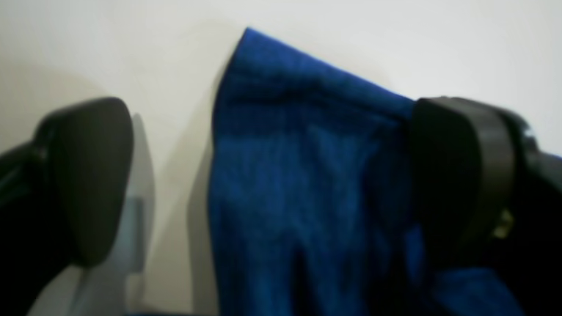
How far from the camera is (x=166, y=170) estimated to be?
0.123 metres

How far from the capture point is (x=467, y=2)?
0.411 ft

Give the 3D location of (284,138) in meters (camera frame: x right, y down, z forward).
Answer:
(0.001, -0.005, 0.108)

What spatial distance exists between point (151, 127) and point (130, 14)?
3.6 cm

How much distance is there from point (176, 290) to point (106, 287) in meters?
0.022

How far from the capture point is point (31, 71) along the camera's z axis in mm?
121

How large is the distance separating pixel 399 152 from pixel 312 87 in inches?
1.12

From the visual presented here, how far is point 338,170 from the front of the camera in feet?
0.339

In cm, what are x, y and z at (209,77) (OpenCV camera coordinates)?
(-2.2, -2.5, 12.3)

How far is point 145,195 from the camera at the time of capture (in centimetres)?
12.2

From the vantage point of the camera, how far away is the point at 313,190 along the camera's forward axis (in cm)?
10.4

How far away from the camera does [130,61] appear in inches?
4.80

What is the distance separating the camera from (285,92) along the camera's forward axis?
0.113 metres

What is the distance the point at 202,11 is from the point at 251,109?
36 millimetres

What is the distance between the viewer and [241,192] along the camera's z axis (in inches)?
4.06

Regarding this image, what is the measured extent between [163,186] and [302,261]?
0.050m

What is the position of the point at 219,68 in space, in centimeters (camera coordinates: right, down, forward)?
(-1.9, -2.8, 12.3)

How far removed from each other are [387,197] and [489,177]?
1.42 inches
